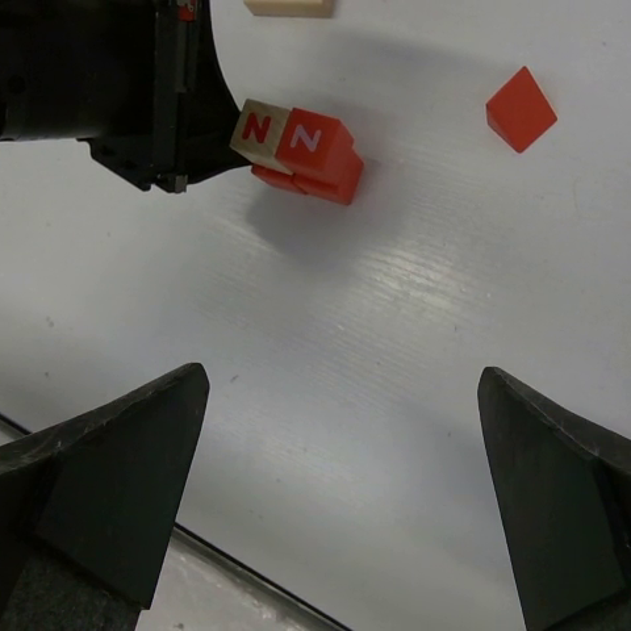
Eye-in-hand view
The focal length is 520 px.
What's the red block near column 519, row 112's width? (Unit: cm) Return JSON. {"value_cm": 4}
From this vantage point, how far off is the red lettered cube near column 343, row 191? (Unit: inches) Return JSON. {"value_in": 12}
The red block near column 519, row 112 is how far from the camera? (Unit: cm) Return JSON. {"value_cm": 29}
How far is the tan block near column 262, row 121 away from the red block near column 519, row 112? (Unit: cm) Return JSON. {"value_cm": 14}
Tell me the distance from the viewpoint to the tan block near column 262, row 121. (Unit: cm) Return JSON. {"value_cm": 28}
